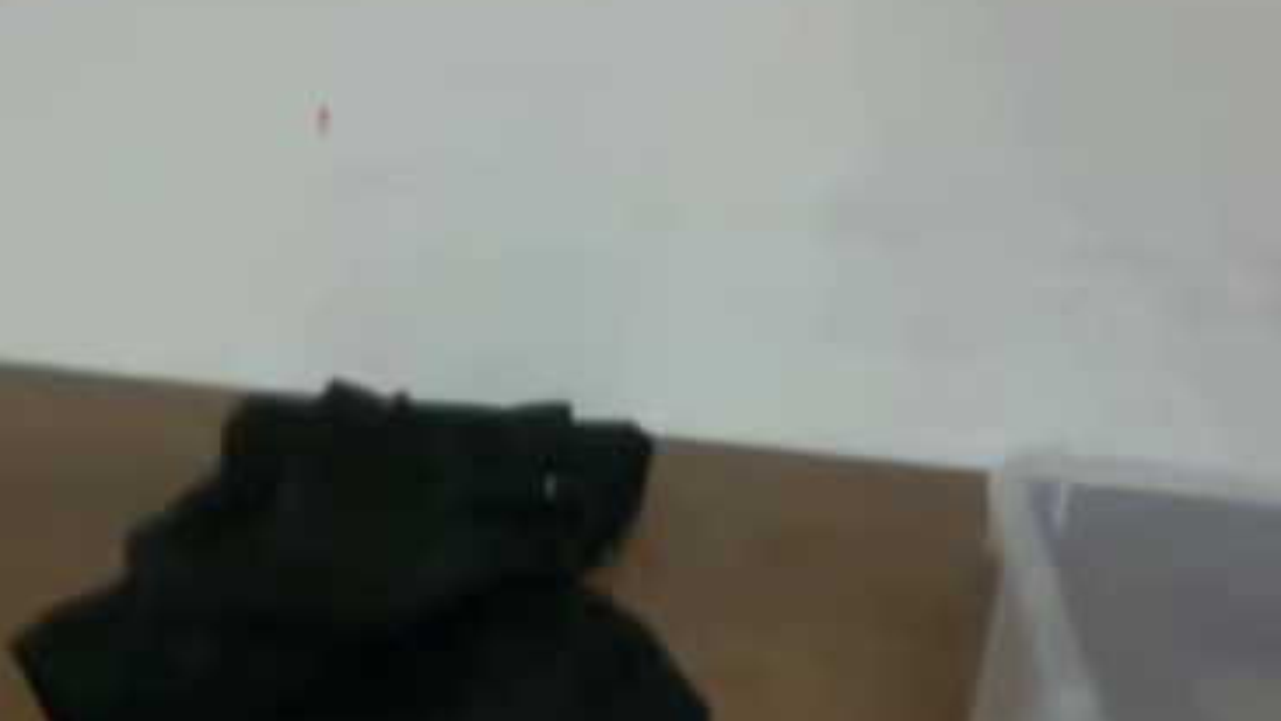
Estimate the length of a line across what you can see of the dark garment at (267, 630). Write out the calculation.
Real size: about 21.1 cm
Opposite edges: (24, 663), (586, 588)
Apparent size = sqrt((586 - 24)^2 + (663 - 588)^2) = 567 px
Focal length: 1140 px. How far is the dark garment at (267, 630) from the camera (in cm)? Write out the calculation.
Depth = focal length * real size / apparent size = 1140 * 21.1 / 567 = 42.4 cm
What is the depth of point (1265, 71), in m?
0.548
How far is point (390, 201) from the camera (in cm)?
61.6
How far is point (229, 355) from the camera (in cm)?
67.0
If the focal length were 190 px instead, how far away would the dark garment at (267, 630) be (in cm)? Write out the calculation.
Depth = focal length * real size / apparent size = 190 * 21.1 / 567 = 7.1 cm
